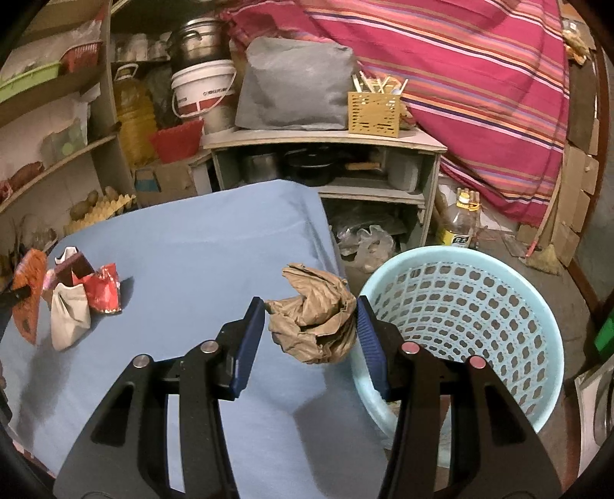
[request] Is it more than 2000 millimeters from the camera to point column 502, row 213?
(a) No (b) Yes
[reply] (a)
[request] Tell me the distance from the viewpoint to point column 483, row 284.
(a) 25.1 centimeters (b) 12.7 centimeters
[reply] (a)
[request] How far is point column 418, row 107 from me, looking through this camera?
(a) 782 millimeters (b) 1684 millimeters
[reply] (a)
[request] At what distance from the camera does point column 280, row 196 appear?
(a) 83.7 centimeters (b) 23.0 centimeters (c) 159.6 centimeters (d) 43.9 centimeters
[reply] (d)
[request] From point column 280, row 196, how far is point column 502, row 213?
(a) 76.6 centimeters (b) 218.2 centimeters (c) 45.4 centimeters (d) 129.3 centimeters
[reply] (d)
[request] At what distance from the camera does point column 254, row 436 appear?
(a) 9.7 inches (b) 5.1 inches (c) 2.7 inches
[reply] (b)
